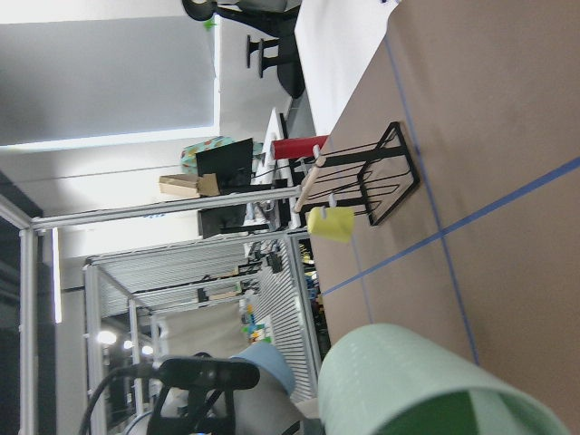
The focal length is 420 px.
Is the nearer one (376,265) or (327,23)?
(376,265)

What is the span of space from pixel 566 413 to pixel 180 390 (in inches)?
18.20

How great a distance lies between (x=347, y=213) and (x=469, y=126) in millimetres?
337

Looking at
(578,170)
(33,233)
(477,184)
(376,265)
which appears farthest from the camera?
(33,233)

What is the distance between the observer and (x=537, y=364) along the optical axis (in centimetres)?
53.9

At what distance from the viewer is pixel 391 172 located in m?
0.847

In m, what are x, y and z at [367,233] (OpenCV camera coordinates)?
(0.187, 0.042, 1.014)

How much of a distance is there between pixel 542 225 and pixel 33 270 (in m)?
1.354

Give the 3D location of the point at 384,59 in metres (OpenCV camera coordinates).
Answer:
(0.185, -0.307, 0.819)

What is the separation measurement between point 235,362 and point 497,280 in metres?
0.423

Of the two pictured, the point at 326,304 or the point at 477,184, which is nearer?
the point at 477,184

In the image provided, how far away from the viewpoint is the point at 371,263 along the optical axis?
1.021 metres

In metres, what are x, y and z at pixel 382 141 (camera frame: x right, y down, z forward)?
(0.184, -0.148, 0.832)

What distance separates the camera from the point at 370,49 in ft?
3.544

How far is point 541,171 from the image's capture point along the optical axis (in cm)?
49.1

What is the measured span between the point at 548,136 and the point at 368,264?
1.992 ft

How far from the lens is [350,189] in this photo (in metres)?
1.086

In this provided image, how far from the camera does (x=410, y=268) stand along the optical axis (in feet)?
2.726

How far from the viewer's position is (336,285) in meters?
1.313

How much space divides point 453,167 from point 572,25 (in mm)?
257

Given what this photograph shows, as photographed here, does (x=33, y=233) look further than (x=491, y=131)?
Yes

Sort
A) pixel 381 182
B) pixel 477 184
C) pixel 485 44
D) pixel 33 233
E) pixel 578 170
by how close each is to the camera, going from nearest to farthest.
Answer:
pixel 578 170 < pixel 485 44 < pixel 477 184 < pixel 381 182 < pixel 33 233

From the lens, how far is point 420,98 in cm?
71.4
